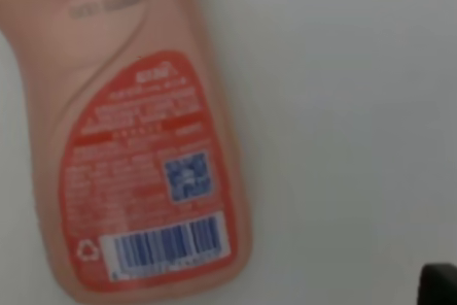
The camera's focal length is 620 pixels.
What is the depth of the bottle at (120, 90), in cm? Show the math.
True size ≈ 4.8 cm
Opposite edges: (27, 111), (215, 70)
Size in pixels = √((215 − 27)² + (111 − 70)²) = 192 px
Depth = focal length × true size ÷ size in pixels = 620 × 4.8 ÷ 192 = 15.5 cm
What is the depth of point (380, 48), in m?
0.173
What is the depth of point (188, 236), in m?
0.155
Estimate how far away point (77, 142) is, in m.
0.149
